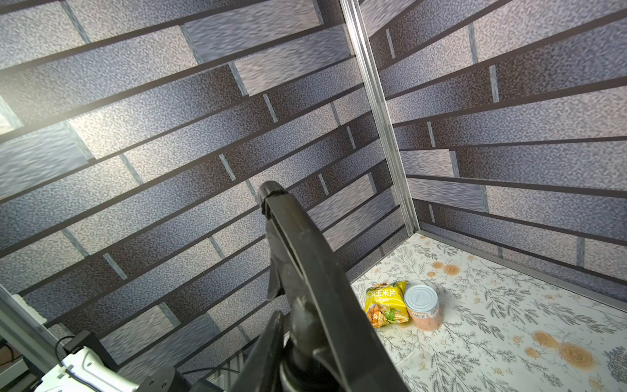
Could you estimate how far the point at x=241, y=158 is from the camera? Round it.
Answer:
The camera is 0.59 meters from the point at x=241, y=158.
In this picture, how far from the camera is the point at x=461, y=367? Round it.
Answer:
I'd say 0.43 meters.
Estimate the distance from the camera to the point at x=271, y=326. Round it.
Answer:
Depth: 0.08 meters.
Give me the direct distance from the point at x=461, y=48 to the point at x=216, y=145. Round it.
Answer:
About 0.60 meters, straight-line.
